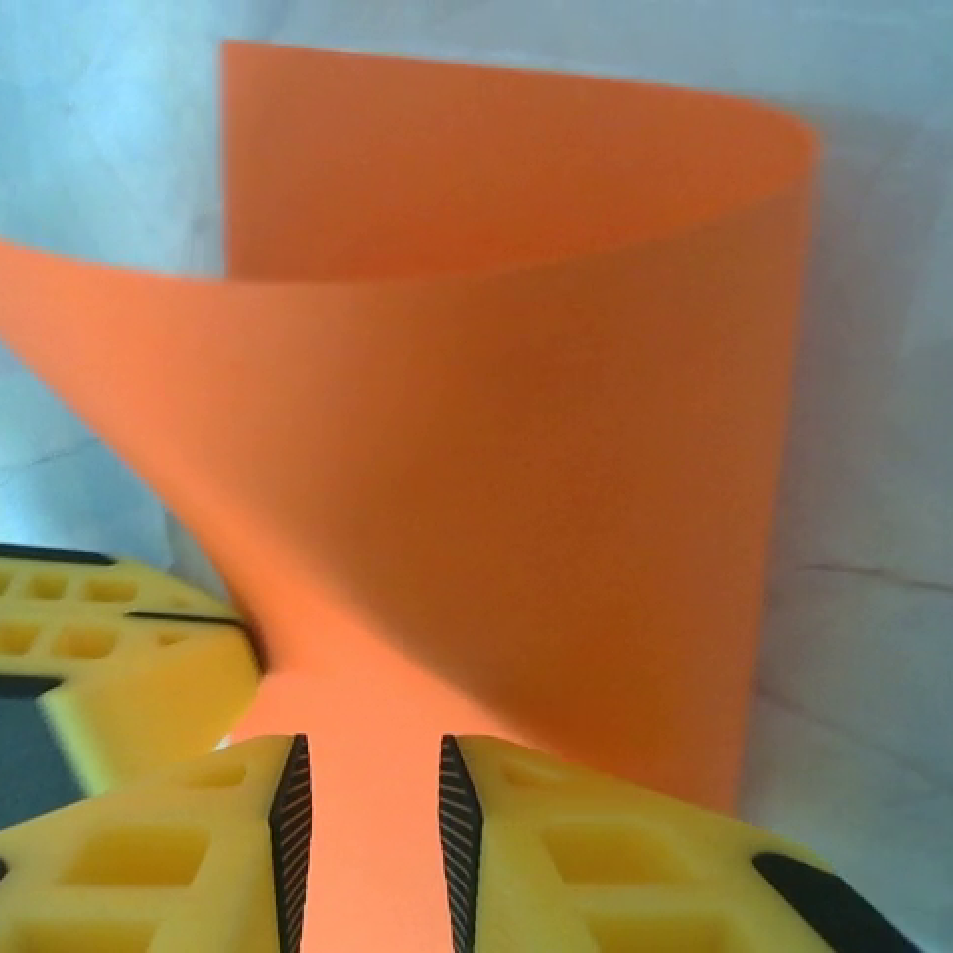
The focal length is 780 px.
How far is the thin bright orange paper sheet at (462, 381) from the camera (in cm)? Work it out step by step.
Physical span: about 10.9 cm
Opposite edges: (260, 46), (719, 805)
Span in the image = sqrt((719 - 260)^2 + (805 - 46)^2) = 887 px
Depth = focal length * physical span / span in the image = 780 * 10.9 / 887 = 9.6 cm
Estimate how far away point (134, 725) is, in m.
0.129
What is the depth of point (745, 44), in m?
0.063
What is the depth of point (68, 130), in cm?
14.2
